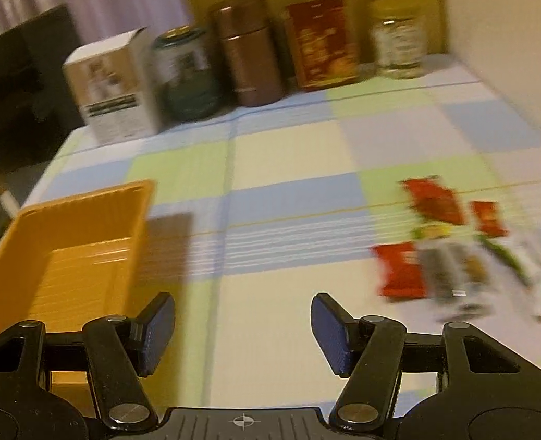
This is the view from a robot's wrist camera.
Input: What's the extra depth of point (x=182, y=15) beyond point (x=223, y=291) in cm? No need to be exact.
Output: ~100 cm
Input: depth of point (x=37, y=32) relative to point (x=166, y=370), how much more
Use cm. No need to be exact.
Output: ~44 cm
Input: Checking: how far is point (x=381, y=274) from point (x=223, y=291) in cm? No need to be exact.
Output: ~16 cm
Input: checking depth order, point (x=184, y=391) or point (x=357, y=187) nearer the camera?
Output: point (x=184, y=391)
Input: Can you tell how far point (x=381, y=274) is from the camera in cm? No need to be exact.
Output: ~36 cm
